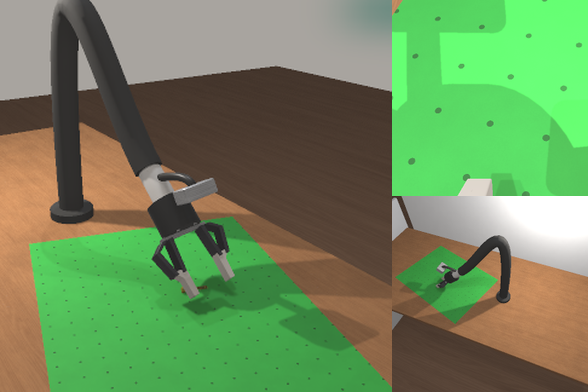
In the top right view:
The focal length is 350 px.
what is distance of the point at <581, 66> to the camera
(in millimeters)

191 mm

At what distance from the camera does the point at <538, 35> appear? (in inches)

8.3 in

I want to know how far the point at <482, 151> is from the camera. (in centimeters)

17.6 cm

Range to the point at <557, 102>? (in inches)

7.2 in

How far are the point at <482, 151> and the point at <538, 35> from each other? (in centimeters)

8.0 cm

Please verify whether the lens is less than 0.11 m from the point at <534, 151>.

no

